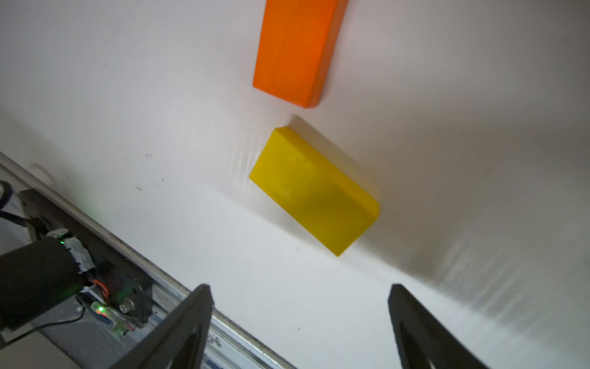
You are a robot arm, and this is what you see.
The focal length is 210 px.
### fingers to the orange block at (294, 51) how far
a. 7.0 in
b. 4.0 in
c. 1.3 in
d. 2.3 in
b. 4.0 in

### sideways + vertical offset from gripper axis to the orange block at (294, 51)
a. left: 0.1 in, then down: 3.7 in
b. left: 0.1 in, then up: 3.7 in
b. left: 0.1 in, then up: 3.7 in

